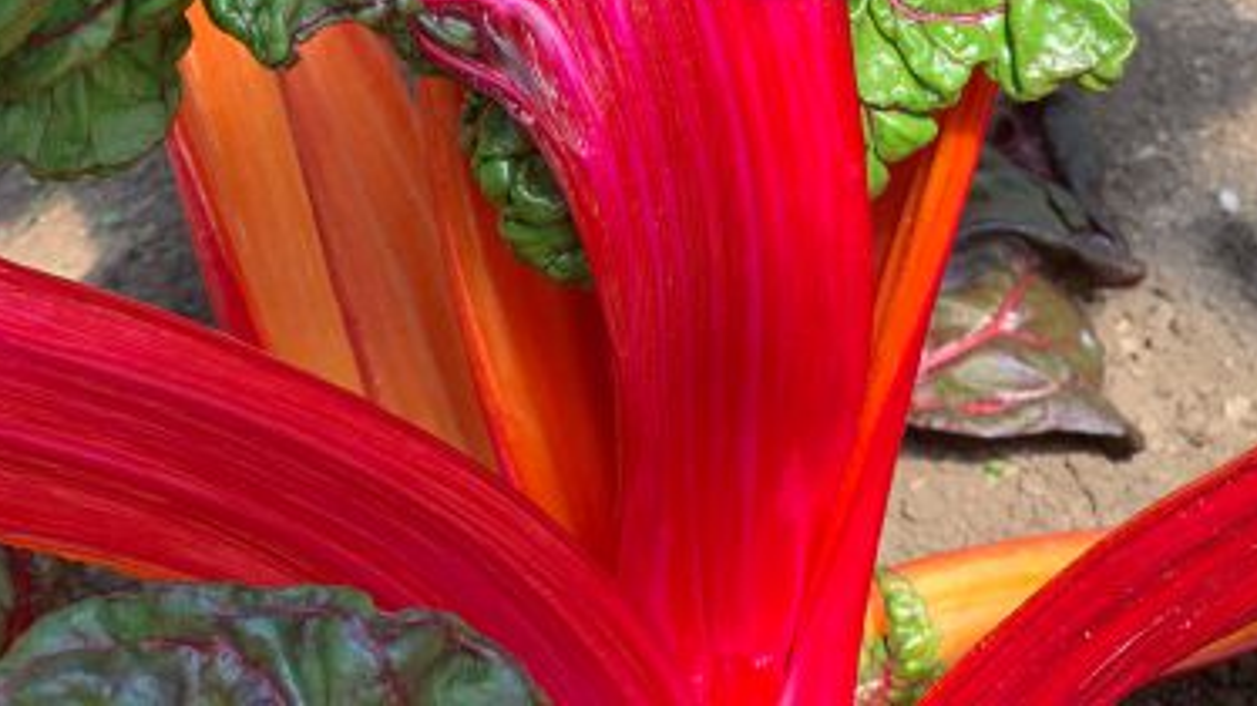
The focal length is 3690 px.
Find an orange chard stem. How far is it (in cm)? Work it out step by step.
Pixel: (525, 347)
Endpoints: (425, 82), (610, 559)
Span in the image = √((610 − 425)² + (559 − 82)²) = 512 px
Actual span ≈ 11.3 cm
Depth = focal length × actual span / span in the image = 3690 × 11.3 / 512 = 81.4 cm
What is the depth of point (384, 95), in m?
0.866
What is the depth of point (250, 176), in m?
0.833
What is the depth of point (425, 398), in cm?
83.6
